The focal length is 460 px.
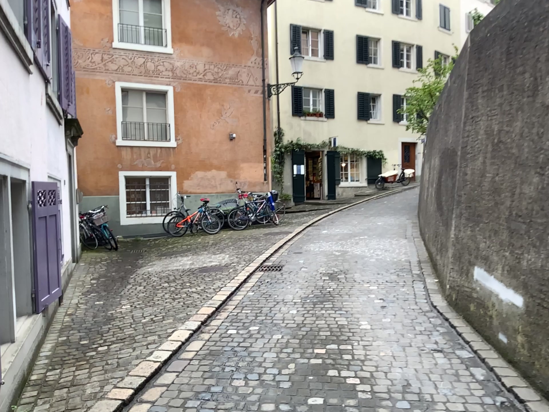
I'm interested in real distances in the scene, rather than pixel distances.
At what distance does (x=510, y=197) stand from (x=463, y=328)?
4.04 feet

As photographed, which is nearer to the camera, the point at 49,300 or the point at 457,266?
the point at 49,300

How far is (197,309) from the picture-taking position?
4730 mm

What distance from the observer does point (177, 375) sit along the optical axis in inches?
125

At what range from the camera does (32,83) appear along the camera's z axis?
381 centimetres

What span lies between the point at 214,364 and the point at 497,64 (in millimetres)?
3524

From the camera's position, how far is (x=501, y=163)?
3.80m

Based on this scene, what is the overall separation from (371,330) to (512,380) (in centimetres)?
121

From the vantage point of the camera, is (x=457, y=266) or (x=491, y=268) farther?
(x=457, y=266)

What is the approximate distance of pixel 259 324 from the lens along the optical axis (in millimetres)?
4270

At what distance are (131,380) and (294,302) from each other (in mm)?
2206

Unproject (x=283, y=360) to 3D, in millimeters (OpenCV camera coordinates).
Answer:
(99, 1160, 3426)

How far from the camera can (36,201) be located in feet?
12.3

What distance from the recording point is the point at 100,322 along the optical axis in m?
4.55

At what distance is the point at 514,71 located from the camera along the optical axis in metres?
3.70

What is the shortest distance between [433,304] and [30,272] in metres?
3.80

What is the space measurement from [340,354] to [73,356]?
6.87 feet

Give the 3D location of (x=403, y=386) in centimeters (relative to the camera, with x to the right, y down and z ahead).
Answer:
(87, 118, 298)

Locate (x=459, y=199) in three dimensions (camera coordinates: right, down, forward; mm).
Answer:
(2030, -71, 4891)

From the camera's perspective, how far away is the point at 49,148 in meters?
4.47
